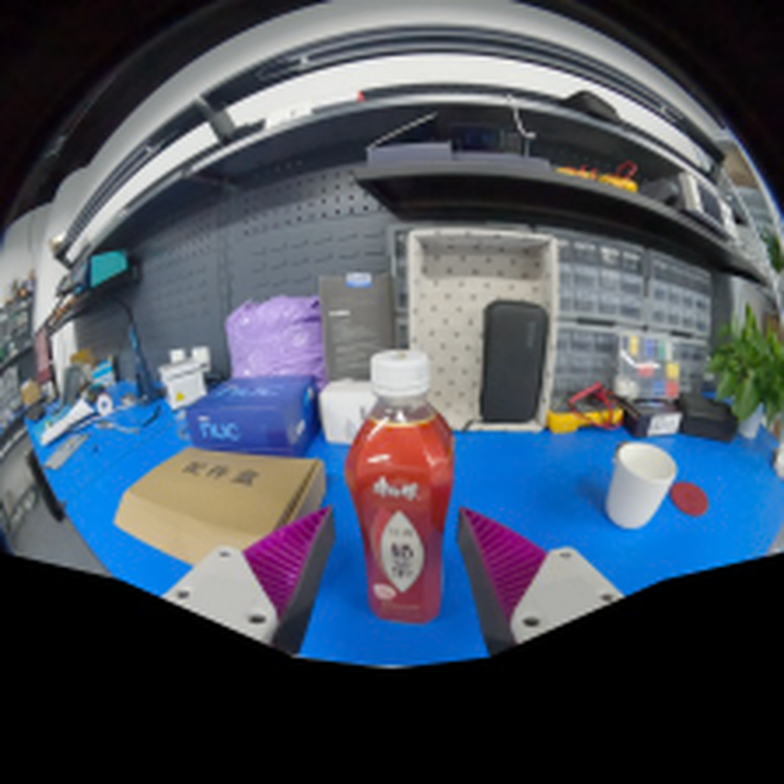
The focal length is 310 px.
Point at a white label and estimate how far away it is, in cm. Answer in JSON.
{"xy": [400, 544], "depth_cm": 16.5}
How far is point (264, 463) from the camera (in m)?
0.346
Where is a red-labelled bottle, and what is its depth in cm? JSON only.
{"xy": [400, 460], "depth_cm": 14.7}
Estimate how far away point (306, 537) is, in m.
0.115
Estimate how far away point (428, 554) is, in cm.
17.0
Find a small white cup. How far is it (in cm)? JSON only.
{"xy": [642, 495], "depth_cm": 22.9}
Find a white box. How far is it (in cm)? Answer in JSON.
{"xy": [344, 407], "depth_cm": 49.9}
